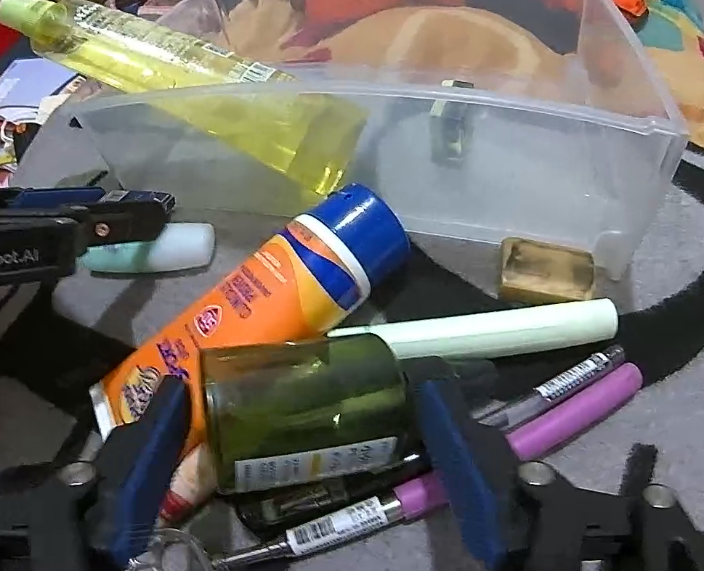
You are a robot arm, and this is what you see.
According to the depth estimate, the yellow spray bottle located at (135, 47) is 6.5 in from the camera.
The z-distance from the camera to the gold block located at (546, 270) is 6.3 in.
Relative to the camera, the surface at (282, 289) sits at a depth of 5.7 in.
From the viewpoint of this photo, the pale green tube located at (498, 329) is 5.8 in away.
